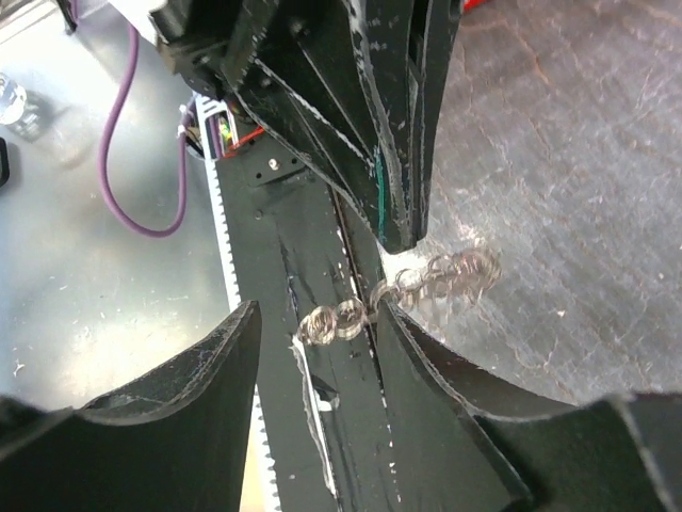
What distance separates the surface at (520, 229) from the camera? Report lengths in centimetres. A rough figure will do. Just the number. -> 38
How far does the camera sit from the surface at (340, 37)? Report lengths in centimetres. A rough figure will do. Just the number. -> 12
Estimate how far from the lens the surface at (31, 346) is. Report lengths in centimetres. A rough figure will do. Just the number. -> 52
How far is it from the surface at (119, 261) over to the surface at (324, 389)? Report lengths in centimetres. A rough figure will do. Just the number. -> 28
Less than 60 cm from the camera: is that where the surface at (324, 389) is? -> Yes.
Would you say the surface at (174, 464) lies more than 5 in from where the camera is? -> No.
